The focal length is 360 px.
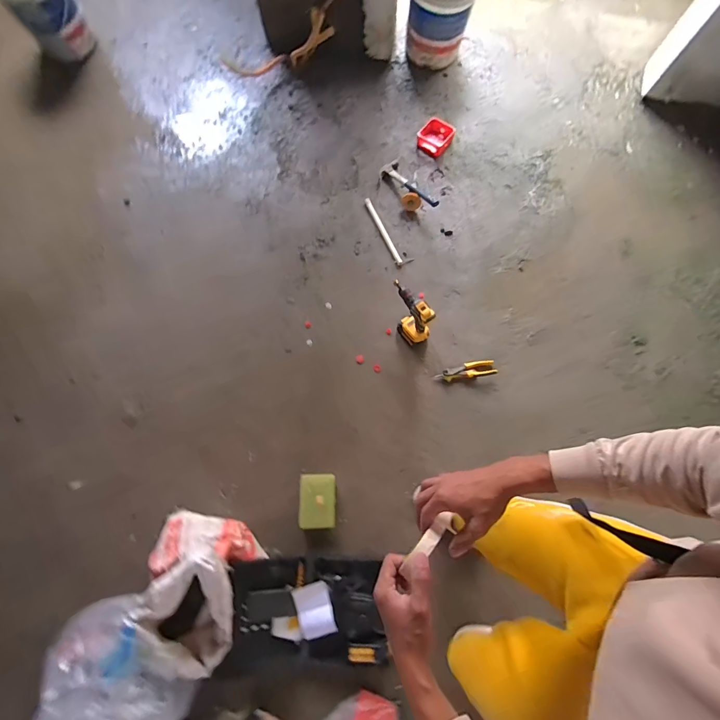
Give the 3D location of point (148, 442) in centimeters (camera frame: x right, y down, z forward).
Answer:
(-74.8, 29.2, 129.1)

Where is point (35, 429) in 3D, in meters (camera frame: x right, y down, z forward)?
(-1.079, 0.231, 1.212)

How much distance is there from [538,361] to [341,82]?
1.485 m

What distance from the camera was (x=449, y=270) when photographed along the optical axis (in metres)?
1.487

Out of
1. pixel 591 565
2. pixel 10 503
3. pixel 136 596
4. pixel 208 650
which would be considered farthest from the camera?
pixel 10 503

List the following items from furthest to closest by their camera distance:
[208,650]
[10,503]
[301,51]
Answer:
1. [301,51]
2. [10,503]
3. [208,650]

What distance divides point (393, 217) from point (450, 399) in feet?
2.623

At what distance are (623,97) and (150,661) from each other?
113.46 inches

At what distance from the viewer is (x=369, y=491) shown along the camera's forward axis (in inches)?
51.23

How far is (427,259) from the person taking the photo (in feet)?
4.861

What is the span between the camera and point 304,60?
1.584 metres

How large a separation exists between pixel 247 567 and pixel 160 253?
4.018 feet

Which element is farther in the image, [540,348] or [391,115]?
[391,115]

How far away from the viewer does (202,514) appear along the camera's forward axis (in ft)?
3.992

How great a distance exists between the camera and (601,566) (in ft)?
1.663

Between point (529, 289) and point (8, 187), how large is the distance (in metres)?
2.206

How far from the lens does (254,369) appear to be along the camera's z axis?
4.561 feet

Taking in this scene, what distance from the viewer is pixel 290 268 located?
148.4 cm

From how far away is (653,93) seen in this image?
1688 mm

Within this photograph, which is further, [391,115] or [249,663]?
[391,115]

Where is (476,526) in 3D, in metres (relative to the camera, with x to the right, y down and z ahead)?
(0.144, 0.205, 0.449)

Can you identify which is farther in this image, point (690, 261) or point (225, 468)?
point (690, 261)

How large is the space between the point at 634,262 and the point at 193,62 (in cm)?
210.9
